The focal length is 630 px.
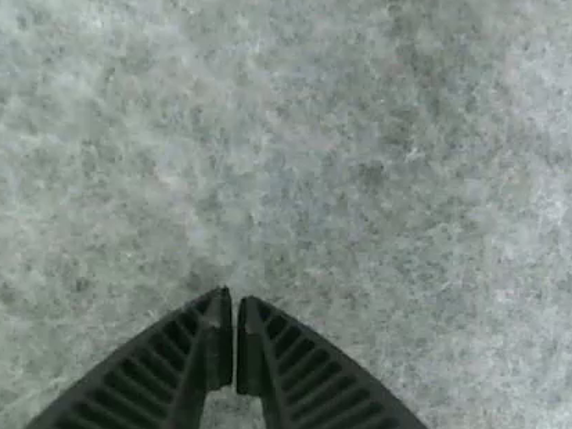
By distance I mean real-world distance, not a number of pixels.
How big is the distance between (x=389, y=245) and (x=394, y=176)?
15mm

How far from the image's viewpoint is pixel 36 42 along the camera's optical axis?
0.398 ft

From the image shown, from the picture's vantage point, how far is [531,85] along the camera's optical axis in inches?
5.94

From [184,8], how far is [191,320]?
0.06 meters

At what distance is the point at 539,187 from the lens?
15.2 cm

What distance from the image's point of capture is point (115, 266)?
12.5 centimetres

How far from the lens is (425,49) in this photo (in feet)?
0.47

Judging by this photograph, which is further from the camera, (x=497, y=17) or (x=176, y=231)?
(x=497, y=17)

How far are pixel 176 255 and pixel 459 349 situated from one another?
2.68 inches

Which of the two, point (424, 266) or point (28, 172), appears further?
point (424, 266)

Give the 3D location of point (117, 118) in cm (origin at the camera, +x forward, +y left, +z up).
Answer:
(12.5, 3.4, 1.9)

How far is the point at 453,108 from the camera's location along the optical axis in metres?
0.14

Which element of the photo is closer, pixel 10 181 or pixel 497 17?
pixel 10 181

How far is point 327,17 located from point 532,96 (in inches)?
2.10

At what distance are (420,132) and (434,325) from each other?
44 mm

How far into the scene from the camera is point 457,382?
0.478 feet

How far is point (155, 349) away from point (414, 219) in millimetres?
66

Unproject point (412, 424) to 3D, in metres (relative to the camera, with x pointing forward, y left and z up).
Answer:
(0.090, -0.018, -0.029)

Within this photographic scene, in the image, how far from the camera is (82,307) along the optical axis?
123 millimetres

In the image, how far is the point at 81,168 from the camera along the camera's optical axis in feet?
0.40

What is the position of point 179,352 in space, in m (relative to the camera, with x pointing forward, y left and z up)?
(0.107, 0.018, -0.023)
